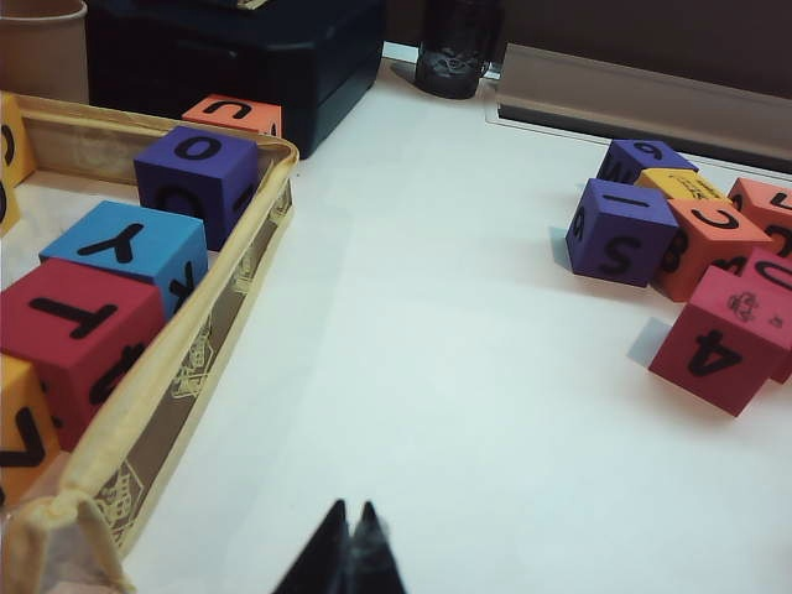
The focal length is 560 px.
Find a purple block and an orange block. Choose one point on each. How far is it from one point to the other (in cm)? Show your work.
Purple block: at (623, 229), depth ≈ 36.3 cm
Orange block: at (218, 110), depth ≈ 37.6 cm
Offset across the image ≈ 27.7 cm
Depth offset = 37.6 − 36.3 = 1.3 cm
Total distance = √(offset across the image² + depth offset²) = √(27.7² + 1.3²) = 27.7 cm
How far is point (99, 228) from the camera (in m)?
0.255
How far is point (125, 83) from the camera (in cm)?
41.1
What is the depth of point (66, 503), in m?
0.158
